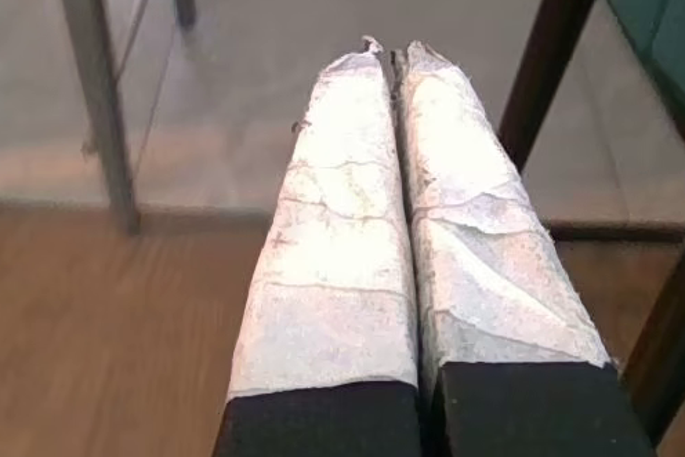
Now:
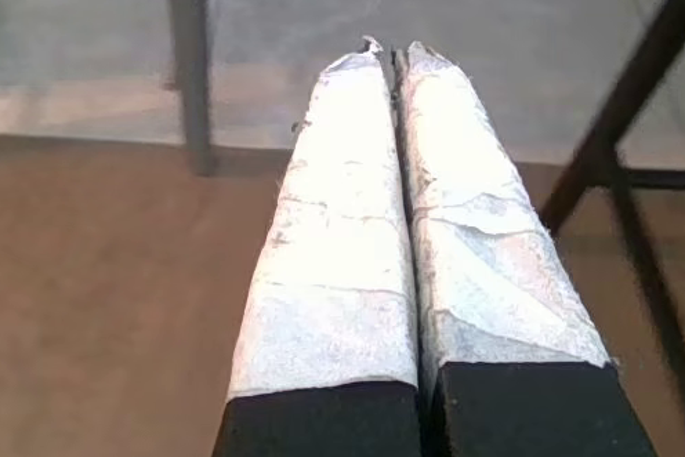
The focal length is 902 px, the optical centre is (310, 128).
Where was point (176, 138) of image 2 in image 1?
[103, 200]
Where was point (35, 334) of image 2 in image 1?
out of view
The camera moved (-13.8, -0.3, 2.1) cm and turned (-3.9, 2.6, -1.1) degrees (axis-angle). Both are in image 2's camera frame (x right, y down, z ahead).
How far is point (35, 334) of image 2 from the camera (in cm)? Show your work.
Match in image 1: out of view, so can't triangulate
Estimated depth ≈ 88.0 cm
